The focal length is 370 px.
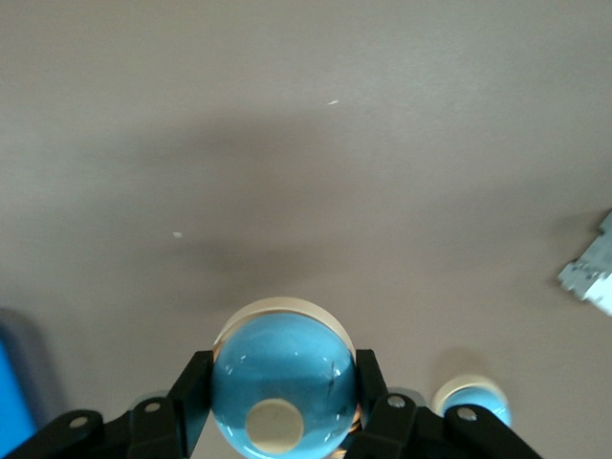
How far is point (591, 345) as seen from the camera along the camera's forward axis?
33.4cm

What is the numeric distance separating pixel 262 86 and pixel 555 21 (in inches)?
8.48

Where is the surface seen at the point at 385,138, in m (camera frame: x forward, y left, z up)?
(0.288, -0.061, 0.072)

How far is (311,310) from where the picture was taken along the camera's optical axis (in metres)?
0.151

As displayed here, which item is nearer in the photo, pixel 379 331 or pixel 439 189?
pixel 439 189

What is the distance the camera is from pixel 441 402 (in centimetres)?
34.7

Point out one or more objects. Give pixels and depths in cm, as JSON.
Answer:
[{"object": "blue bell", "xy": [282, 382], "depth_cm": 12.7}]

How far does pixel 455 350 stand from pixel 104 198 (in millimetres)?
337

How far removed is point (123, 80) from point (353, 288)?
248 mm

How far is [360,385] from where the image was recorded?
0.453 ft

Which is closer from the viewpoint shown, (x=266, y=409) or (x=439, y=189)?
(x=266, y=409)

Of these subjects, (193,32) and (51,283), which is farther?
(51,283)

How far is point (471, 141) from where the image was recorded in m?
0.287

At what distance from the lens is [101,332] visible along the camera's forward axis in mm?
342

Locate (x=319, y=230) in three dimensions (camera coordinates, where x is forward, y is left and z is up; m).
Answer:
(0.310, -0.010, 0.000)

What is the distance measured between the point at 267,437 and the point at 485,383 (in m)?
0.293

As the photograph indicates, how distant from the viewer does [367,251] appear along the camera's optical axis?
0.315m

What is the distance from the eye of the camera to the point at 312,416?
127 mm
